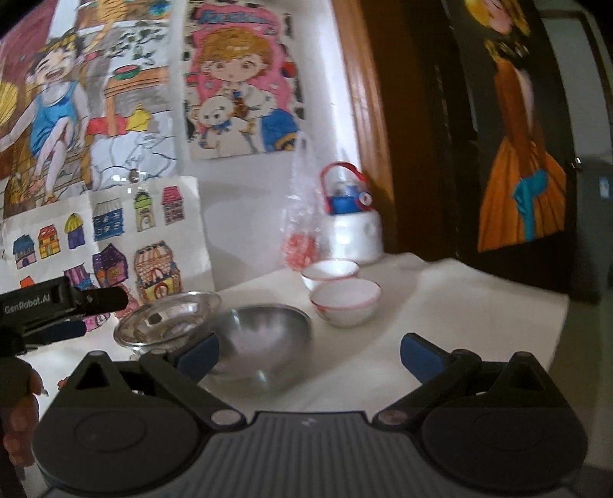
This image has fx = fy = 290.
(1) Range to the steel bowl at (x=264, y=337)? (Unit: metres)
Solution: It's 0.275 metres away.
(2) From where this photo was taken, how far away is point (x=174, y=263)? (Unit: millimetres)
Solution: Maybe 447 millimetres.
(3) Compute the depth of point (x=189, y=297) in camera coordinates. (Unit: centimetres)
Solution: Somewhere near 41.4 centimetres.
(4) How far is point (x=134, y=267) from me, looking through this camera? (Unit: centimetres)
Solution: About 40.6 centimetres.
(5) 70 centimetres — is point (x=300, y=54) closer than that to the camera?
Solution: yes
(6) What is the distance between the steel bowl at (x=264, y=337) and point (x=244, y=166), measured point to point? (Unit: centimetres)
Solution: Looks like 34.9 centimetres.
